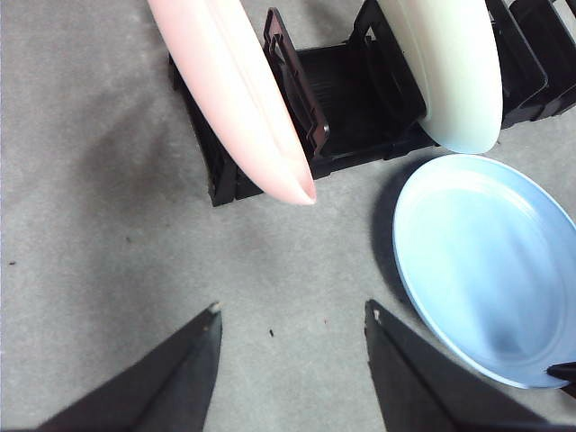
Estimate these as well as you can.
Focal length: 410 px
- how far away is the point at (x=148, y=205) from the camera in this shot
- 30.7 centimeters
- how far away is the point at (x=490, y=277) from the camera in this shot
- 36.2 centimeters
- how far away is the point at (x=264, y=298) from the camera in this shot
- 30.8 centimeters
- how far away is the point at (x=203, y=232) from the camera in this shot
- 31.2 centimeters
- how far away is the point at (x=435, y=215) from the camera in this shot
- 36.9 centimeters
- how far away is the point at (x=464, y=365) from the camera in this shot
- 32.9 centimeters
